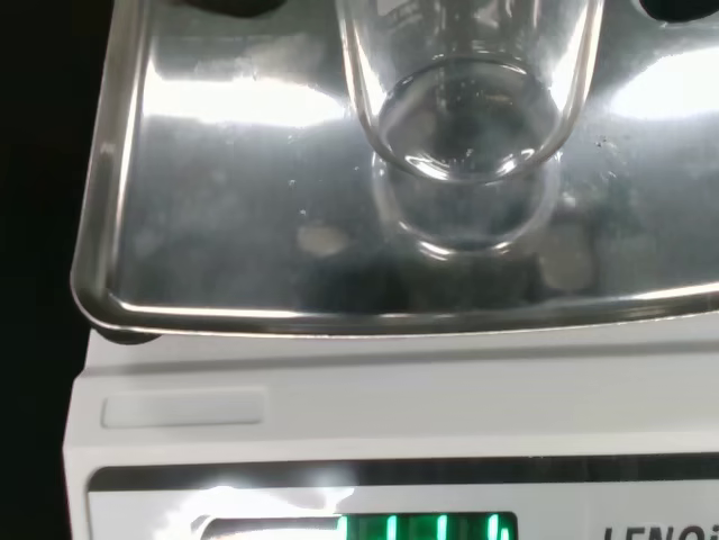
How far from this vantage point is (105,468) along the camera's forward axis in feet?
0.55

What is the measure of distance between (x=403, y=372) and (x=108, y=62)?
0.12m

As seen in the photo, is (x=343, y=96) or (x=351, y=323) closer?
(x=351, y=323)

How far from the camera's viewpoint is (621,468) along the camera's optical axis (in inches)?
6.05

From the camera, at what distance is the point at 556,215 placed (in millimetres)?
158

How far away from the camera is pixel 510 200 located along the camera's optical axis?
16.1 centimetres

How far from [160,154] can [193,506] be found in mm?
89

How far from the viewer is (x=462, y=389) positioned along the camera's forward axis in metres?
0.16

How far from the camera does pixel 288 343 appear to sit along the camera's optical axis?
172 millimetres

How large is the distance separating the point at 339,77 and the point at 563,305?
8.3 cm

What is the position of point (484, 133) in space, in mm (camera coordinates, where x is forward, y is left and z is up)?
(166, -30, 33)

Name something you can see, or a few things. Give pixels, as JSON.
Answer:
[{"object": "beaker", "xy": [466, 147]}]

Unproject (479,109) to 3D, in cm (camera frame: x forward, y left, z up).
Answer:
(16.8, -2.8, 3.9)

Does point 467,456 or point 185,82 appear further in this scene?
point 185,82

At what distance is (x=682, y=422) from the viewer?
0.501ft

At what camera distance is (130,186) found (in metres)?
0.18

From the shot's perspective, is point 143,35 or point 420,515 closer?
point 420,515
